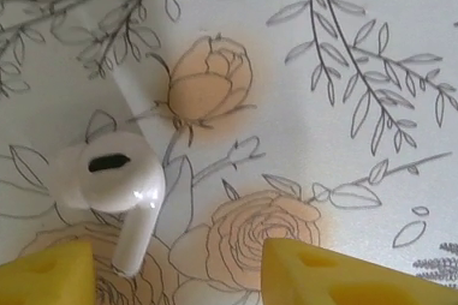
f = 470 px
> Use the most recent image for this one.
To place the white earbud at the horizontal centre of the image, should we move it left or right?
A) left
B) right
B) right
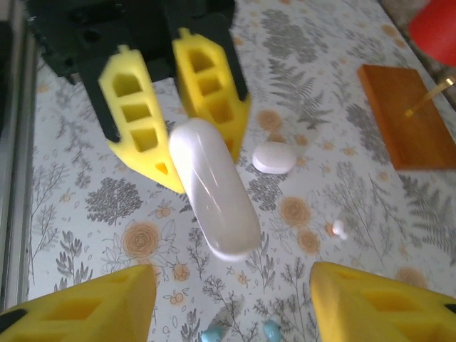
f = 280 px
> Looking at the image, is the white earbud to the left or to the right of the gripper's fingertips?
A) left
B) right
B) right
